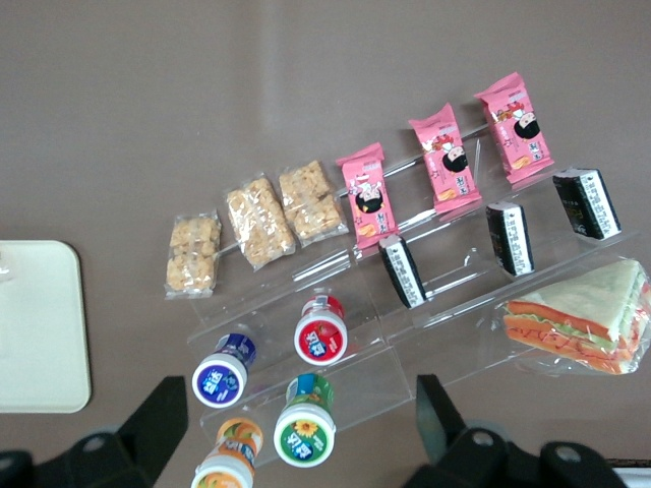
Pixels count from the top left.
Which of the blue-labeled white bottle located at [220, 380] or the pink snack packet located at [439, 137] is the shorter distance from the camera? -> blue-labeled white bottle
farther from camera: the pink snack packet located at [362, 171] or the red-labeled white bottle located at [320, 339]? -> pink snack packet
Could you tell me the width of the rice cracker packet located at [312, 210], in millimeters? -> 71
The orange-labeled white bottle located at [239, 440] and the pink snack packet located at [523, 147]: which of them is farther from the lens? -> pink snack packet
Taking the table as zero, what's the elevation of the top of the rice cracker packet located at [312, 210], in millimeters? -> 58
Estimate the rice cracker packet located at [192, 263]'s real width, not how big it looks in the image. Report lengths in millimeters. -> 64
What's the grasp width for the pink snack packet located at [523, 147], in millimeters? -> 52
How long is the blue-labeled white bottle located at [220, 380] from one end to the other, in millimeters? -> 89
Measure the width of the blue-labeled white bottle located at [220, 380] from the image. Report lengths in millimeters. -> 50
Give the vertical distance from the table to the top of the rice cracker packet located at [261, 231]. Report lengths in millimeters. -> 55
